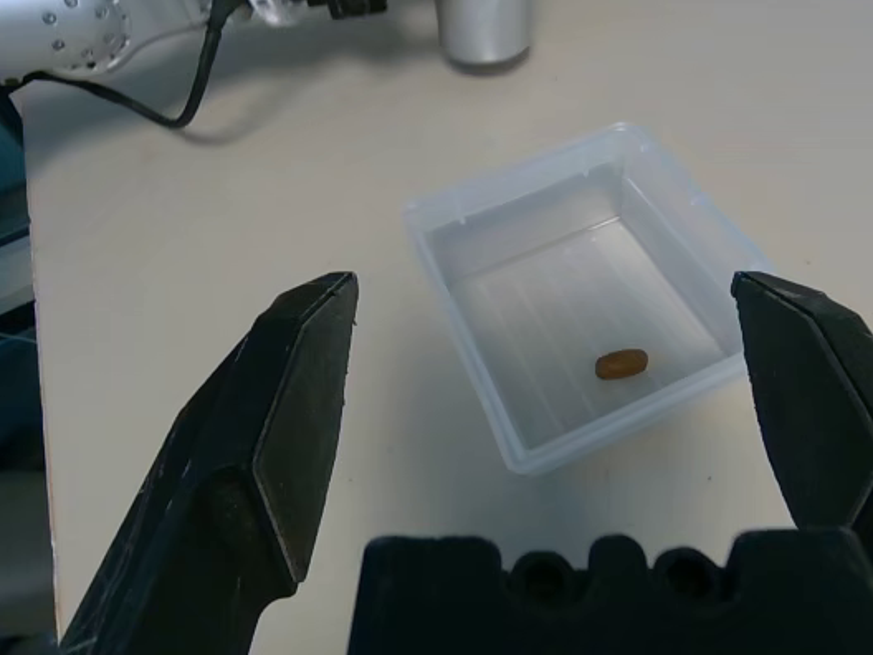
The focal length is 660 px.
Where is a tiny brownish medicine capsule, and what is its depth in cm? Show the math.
Location: (620, 366)
Opposite edges: (596, 364), (647, 364)
Size in the image = 647 − 596 = 51 px
Physical size ≈ 1.9 cm
Depth = focal length × physical size / size in the image = 660 × 1.9 / 51 = 24.6 cm
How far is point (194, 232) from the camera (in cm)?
33.4
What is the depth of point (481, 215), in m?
0.280
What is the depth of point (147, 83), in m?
0.438
